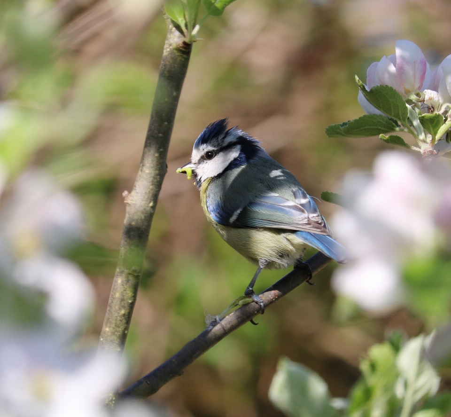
<question>The blue tit bird seen at (256, 203) is how far from the camera? Use meters.</question>
<answer>0.360</answer>
<question>Please determine how far apart the spot at pixel (209, 182) and the blue tit bird seen at (256, 203) are. Use meters.</question>
<answer>0.044</answer>
<question>Which of the spot at pixel (224, 275) and the spot at pixel (73, 284) is at the greater distance from the camera?</question>
<answer>spot at pixel (224, 275)</answer>
<question>Can you estimate how far the spot at pixel (224, 275) is from the spot at pixel (73, 284)? Use meters.</question>
<answer>0.234</answer>
<question>Find out if the spot at pixel (209, 182) is farther than 0.9 m from the camera
True or false?</question>
<answer>False</answer>
<question>how far away is the spot at pixel (299, 23) from the camera in this shot
Use meters.</question>
<answer>0.480</answer>
